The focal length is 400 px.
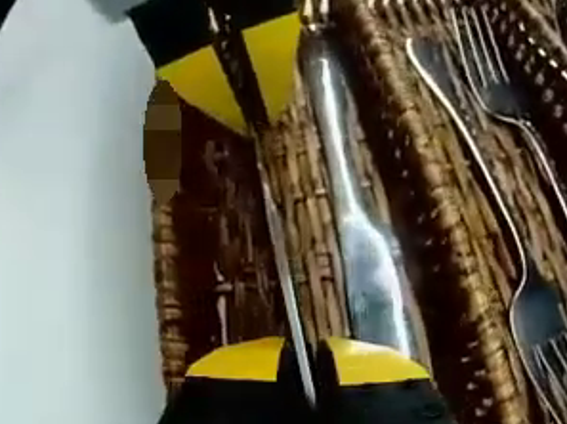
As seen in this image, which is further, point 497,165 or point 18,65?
point 18,65

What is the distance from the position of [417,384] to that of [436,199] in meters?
0.055

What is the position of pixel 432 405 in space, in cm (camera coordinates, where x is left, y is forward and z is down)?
(-2.9, 7.2, 4.0)

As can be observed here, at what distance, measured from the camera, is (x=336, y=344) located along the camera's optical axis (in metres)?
0.113

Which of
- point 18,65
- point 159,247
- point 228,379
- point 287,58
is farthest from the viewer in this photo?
point 18,65

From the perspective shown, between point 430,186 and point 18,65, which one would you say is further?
point 18,65

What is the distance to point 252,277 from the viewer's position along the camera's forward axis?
0.153 m

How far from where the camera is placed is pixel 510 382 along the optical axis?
0.286 feet

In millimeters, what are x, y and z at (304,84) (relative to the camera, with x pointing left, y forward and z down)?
(-10, 188, -61)

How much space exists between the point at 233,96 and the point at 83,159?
4.28 inches

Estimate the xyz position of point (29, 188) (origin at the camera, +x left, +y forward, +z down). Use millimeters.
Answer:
(141, 193, -10)

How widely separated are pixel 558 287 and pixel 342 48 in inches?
5.75

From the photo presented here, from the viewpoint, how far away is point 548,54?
14.2 centimetres

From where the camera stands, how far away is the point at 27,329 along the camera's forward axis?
0.517ft

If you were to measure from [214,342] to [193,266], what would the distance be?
0.030 m

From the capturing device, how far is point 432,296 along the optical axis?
5.14 inches

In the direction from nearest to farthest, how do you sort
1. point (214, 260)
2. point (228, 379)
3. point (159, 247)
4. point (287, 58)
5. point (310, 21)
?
point (228, 379) < point (159, 247) < point (287, 58) < point (214, 260) < point (310, 21)

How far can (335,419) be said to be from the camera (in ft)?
0.243

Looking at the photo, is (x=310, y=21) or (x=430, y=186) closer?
(x=430, y=186)

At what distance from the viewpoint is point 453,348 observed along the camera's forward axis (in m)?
0.116

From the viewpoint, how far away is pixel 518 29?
158mm

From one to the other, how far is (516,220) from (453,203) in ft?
0.186

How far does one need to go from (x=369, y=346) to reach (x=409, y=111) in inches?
2.97
